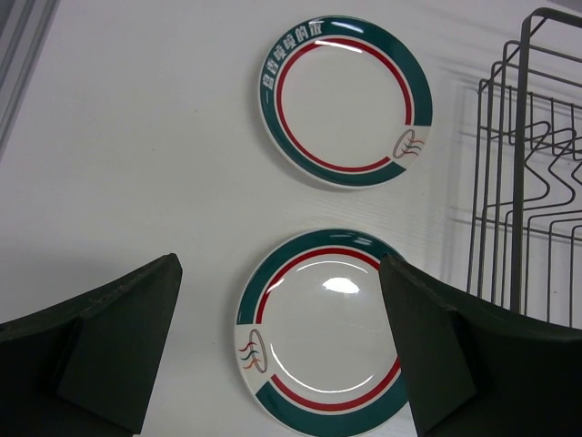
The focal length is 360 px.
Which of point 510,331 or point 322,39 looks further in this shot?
point 322,39

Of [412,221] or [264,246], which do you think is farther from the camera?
[412,221]

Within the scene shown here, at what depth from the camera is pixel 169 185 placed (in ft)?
1.16

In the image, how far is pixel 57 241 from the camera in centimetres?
32.6

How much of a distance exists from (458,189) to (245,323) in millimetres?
280

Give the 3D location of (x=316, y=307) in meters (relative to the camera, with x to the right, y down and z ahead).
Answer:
(0.022, 0.089, 0.358)

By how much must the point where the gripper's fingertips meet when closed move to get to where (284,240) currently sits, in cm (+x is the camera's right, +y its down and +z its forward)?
(-0.4, 0.4, 21.6)

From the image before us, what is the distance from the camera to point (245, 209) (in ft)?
1.19

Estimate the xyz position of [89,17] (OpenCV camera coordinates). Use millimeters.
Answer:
(-212, -208, 365)

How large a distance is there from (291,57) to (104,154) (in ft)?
0.73

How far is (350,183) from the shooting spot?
1.246ft

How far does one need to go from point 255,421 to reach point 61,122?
0.34 metres

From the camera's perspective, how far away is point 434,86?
0.43 m

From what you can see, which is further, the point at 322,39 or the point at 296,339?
the point at 322,39

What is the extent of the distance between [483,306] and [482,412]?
0.086ft

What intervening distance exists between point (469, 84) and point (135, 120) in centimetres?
39.0

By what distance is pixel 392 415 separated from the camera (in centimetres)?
34.6

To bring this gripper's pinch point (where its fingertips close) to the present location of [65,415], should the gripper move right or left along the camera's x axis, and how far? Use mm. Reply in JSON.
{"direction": "left", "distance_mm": 42}

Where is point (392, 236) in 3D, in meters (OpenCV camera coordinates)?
(0.106, 0.019, 0.386)

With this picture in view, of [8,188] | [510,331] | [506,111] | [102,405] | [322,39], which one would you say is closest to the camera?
[510,331]

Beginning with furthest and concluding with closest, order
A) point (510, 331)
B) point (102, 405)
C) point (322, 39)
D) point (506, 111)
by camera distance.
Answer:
point (506, 111) → point (322, 39) → point (102, 405) → point (510, 331)

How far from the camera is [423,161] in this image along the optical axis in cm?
40.8

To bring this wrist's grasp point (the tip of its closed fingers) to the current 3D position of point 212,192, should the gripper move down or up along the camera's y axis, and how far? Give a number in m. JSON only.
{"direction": "up", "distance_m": 0.045}

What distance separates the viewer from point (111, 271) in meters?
0.33

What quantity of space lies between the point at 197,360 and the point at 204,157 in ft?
0.65

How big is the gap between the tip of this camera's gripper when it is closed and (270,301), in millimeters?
210

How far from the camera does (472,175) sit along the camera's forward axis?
0.42 m
